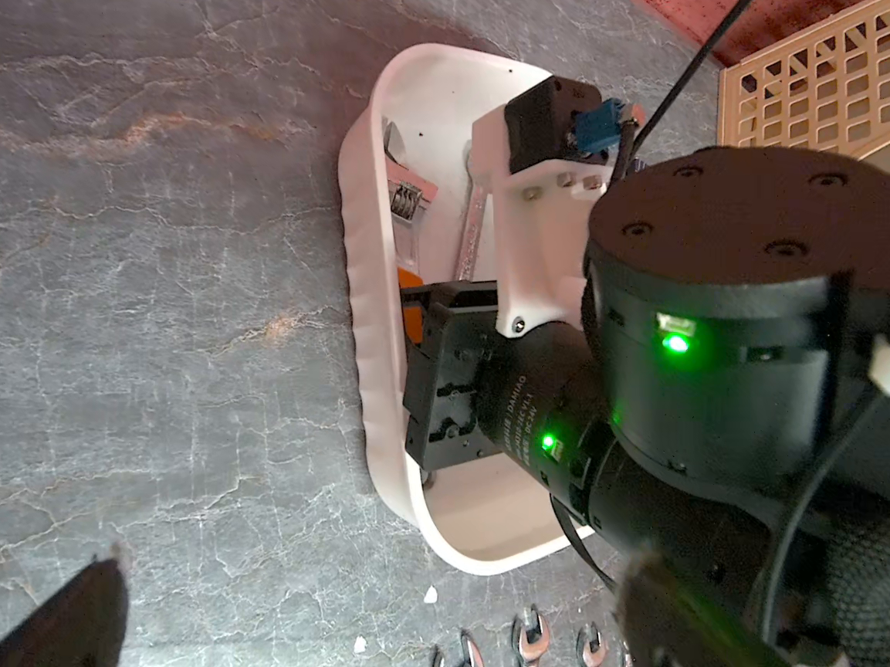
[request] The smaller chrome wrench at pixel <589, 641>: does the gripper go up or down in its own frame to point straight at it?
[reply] down
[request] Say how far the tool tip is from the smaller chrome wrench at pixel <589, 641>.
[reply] approx. 0.347 meters
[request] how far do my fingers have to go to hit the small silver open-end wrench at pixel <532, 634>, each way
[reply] 0.101 meters to the right; 0.246 meters down; 0.140 meters forward
